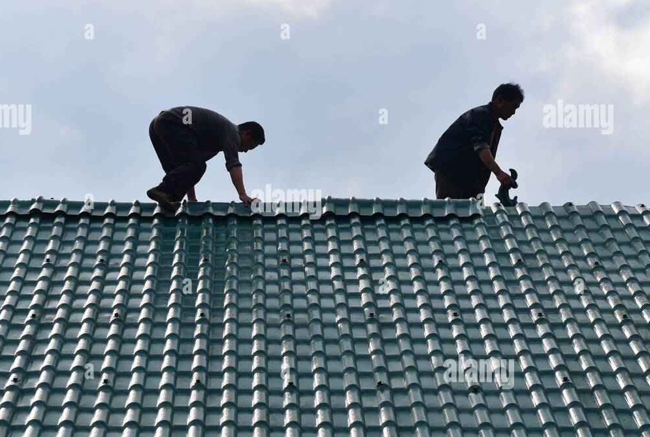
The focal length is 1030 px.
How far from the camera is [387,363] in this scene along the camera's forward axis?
8017 millimetres

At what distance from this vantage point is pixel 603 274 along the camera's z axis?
957 cm

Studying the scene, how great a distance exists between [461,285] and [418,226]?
1.25 m

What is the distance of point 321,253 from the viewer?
32.0 ft

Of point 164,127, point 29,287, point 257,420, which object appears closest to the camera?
point 257,420

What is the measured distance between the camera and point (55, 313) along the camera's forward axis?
8.55m

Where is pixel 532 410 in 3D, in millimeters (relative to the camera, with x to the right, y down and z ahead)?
(1505, 1392, 7501)

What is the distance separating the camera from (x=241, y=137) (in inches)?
449

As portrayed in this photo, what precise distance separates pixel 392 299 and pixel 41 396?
3138 millimetres

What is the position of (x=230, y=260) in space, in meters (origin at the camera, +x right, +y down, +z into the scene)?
(-0.87, 0.39, 9.45)

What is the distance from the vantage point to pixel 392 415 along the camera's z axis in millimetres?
7310

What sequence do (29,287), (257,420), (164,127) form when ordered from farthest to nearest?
(164,127)
(29,287)
(257,420)

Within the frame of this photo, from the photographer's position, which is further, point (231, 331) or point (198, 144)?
point (198, 144)

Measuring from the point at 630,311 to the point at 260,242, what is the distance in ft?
11.2

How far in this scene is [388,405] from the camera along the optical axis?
7.42 meters

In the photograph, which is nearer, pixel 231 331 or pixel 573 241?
pixel 231 331

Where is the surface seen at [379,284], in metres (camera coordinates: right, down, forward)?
(0.49, 0.59, 9.24)

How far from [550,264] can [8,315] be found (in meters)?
4.88

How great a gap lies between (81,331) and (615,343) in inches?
170

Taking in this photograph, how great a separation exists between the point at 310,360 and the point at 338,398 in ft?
1.80

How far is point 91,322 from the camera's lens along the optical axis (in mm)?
8337

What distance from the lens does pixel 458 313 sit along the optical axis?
28.6 ft

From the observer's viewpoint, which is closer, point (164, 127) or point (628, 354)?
point (628, 354)
